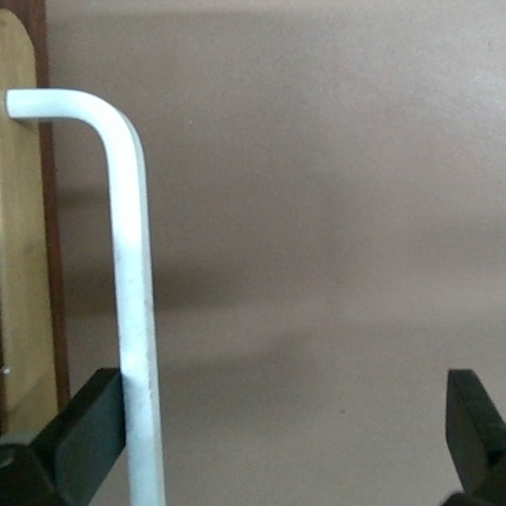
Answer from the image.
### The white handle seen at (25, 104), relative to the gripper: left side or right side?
From what I can see, left.

